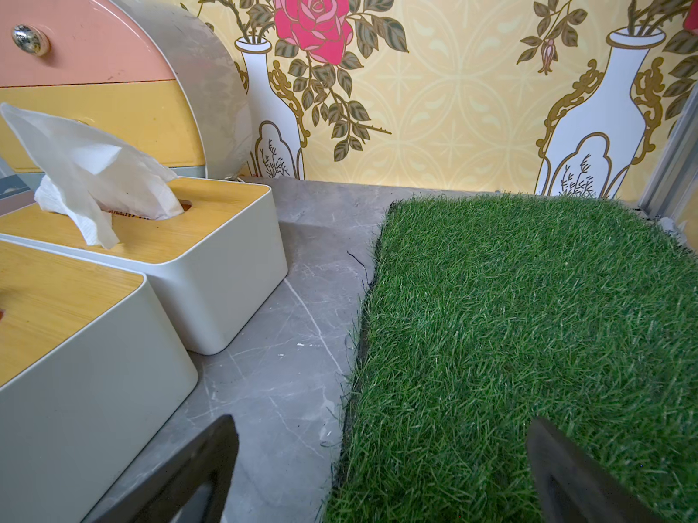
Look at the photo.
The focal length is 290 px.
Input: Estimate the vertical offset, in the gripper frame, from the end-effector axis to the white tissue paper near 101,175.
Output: 1.9 in up
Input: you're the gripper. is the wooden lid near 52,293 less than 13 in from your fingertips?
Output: Yes
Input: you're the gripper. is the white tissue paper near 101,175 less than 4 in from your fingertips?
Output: No
